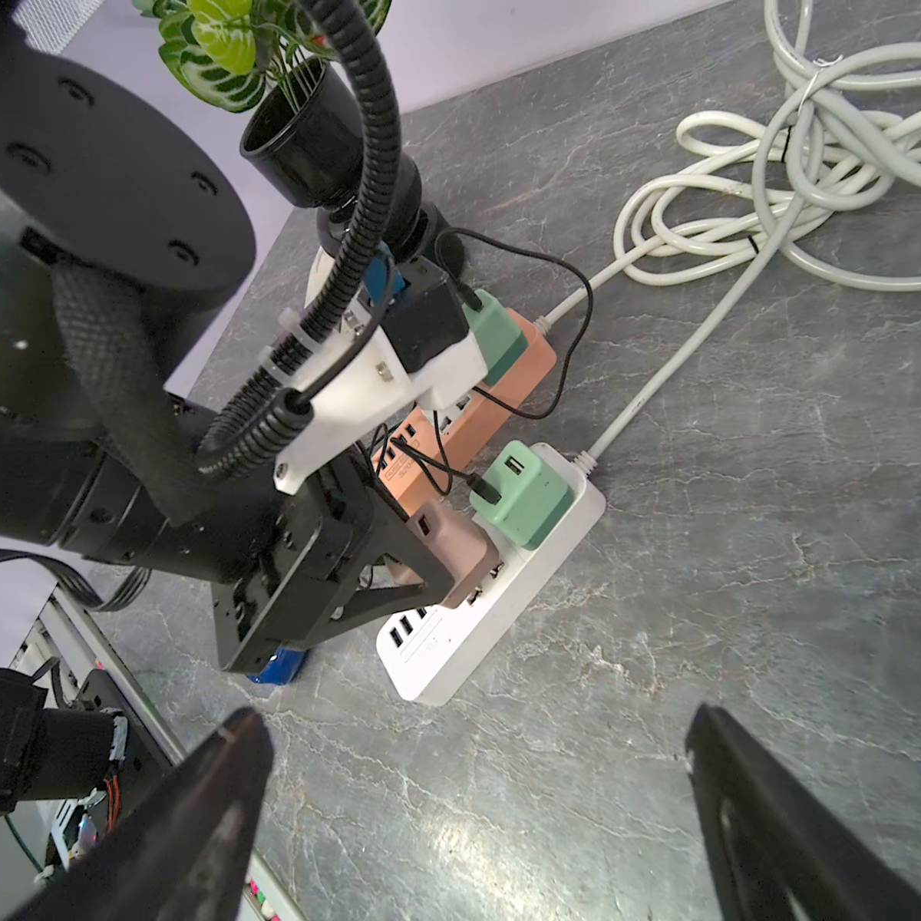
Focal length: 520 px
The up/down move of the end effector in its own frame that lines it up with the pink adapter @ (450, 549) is 2.5 inches down.
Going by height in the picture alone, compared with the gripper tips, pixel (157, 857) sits lower.
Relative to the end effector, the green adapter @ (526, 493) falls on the right.
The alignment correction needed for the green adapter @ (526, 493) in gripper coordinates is 1.0 inches to the right and 1.8 inches down.
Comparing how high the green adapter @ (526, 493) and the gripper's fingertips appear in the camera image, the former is higher.
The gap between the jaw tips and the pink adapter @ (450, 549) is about 6.0 inches.
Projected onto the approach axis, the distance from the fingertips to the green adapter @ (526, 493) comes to 6.2 inches.
